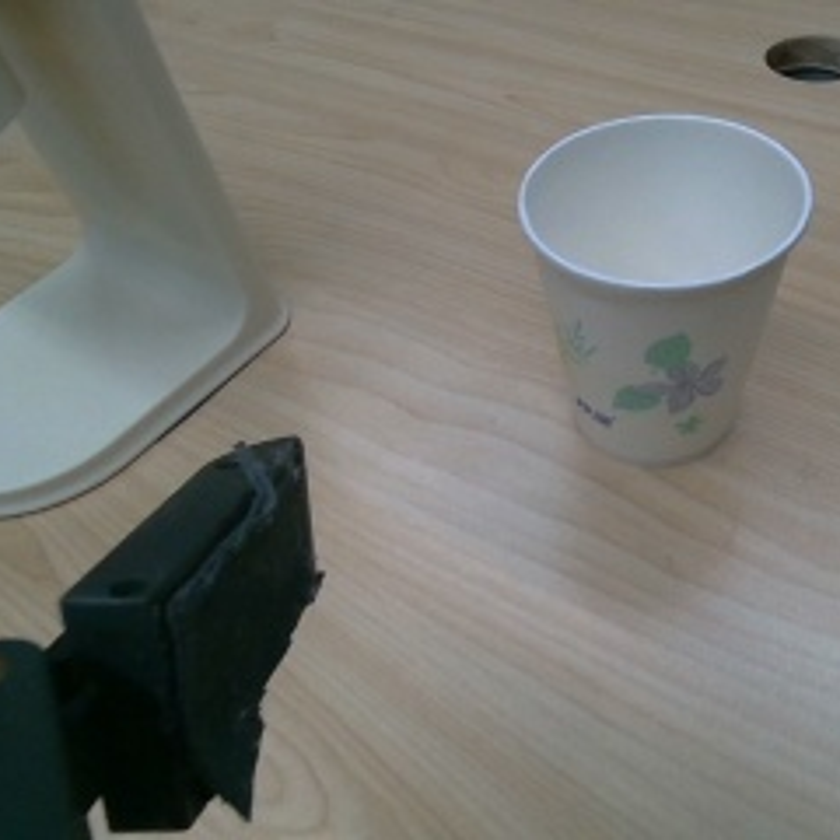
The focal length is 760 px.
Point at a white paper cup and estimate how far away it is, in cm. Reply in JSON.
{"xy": [666, 201], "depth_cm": 21.4}
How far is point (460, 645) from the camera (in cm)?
20.0
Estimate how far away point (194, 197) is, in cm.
24.3
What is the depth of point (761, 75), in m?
0.36
